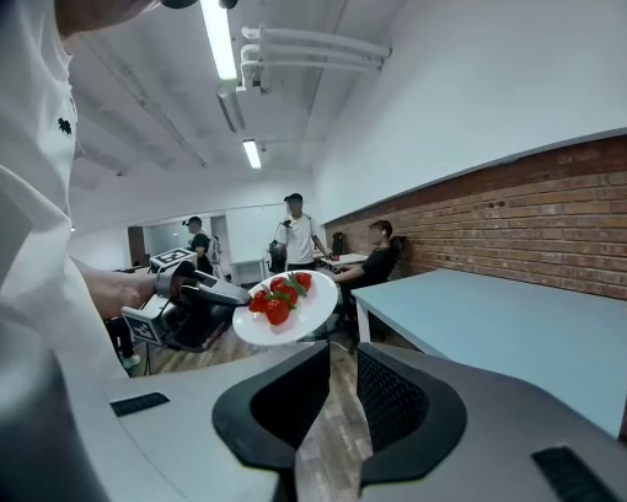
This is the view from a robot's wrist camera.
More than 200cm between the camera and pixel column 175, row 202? yep
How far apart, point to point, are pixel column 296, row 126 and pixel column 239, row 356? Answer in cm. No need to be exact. About 350cm apart.
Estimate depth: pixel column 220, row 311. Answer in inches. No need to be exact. I'd say 11in.
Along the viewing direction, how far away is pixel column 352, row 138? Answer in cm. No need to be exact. Its depth is about 220cm.
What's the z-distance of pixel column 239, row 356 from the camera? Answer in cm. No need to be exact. Depth: 175cm.
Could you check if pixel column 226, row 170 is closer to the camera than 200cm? nope
